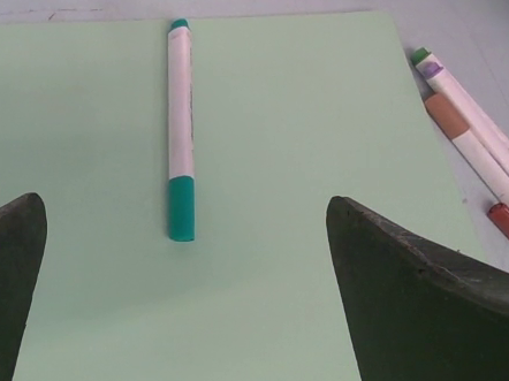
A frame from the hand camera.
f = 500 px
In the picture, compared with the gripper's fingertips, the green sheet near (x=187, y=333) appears lower.
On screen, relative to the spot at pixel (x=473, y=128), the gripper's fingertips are lower.
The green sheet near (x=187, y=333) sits 4 inches from the gripper's fingertips.
